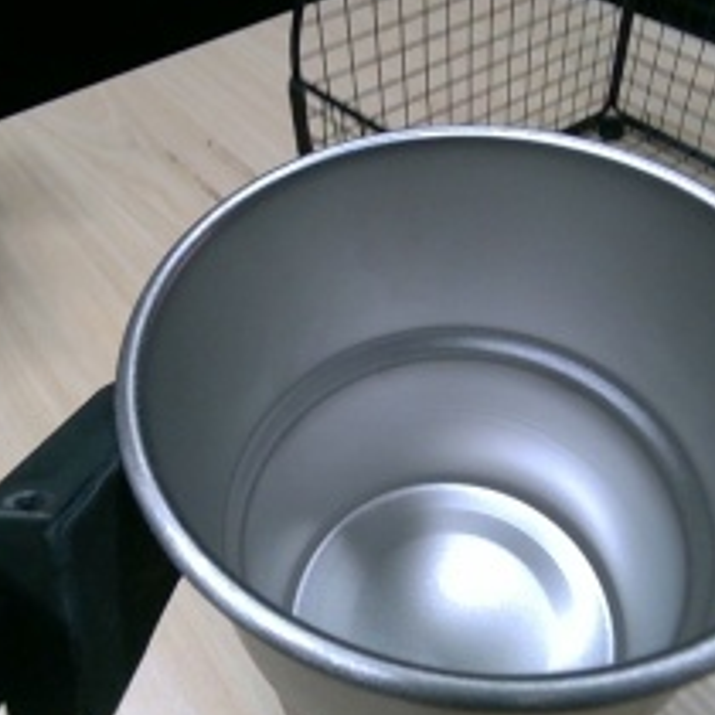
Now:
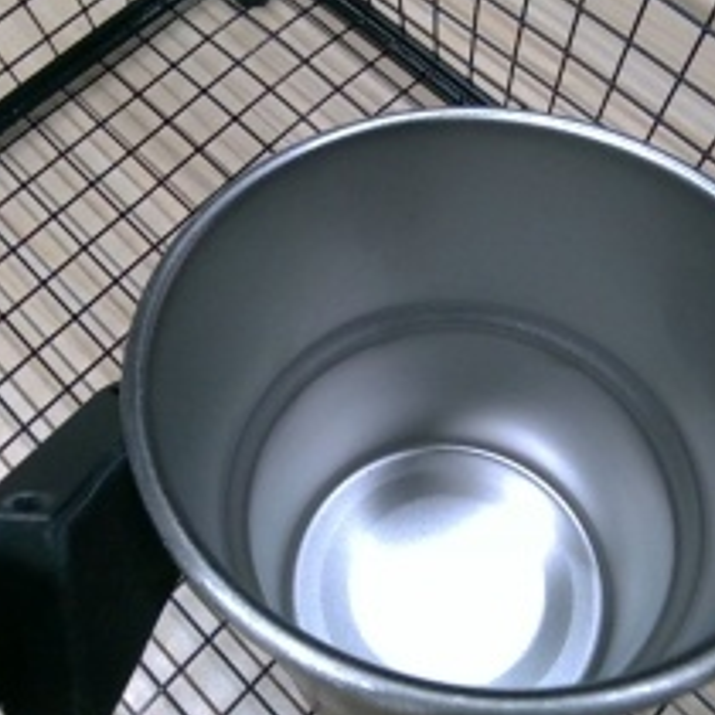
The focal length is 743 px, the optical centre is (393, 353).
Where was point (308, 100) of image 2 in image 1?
hidden
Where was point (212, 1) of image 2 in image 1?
[588, 137]
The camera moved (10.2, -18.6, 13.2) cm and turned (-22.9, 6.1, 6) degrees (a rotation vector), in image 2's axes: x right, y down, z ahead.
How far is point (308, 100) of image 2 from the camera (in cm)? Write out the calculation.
Match in image 1: hidden, so can't triangulate
Depth: about 20.8 cm
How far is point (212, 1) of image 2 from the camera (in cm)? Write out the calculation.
Match in image 1: (588, 137)
Lens distortion: small
With the camera's turn undone = (588, 137) rotated by (22.9, -6.1, -6) degrees = (494, -261)
Disparity in x = 494 - 212 = 282 px
Pixels from centre = 494 - 393 = 101 px
Depth = (focal length * move right - pixels from centre * move ahead) / disparity = (743 * 10.2 - 101 * 13.2) / 282 = (7578.6 - 1333.2) / 282 = 6245.4 / 282 = 22.1 cm
